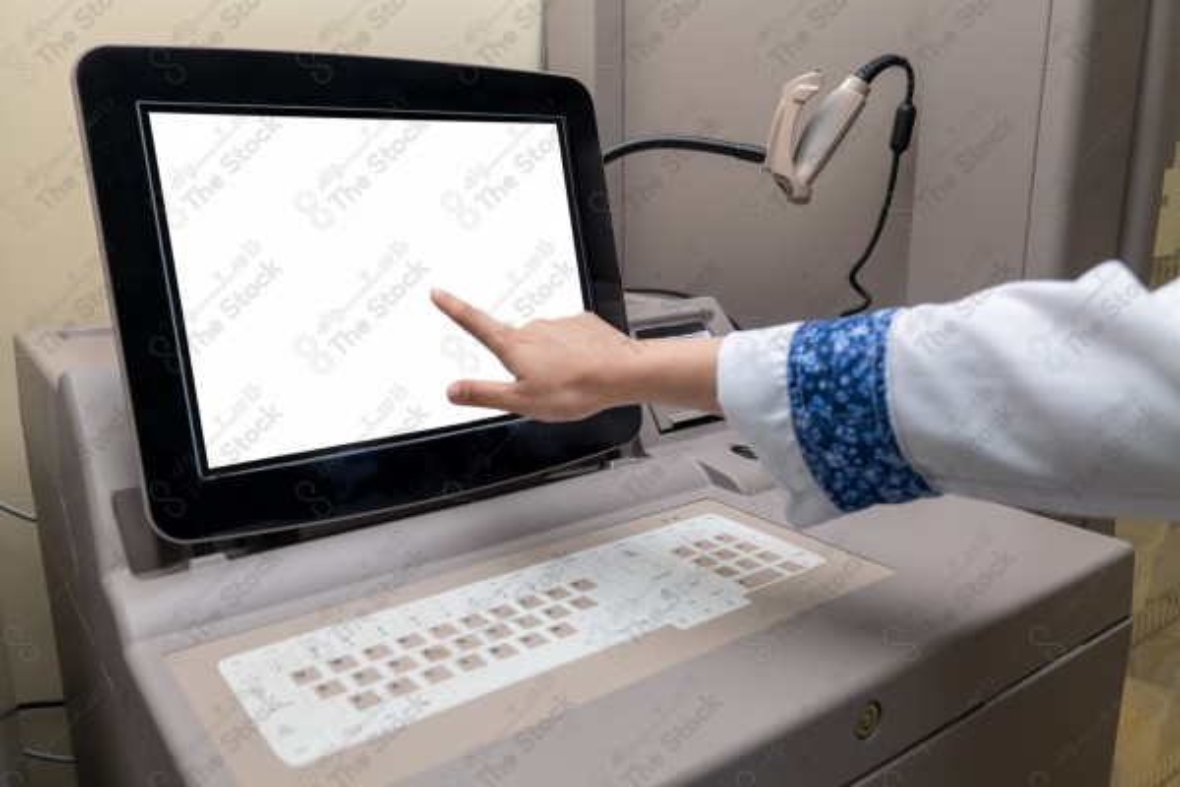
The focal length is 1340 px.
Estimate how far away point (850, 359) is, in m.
0.896
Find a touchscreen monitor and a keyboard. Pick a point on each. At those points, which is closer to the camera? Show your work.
Touchscreen monitor: pixel (337, 276), depth ~ 104.6 cm
Keyboard: pixel (500, 632), depth ~ 92.9 cm
Compare the depths: 92.9 < 104.6
Answer: keyboard
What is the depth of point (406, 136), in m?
1.087
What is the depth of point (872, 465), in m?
0.894
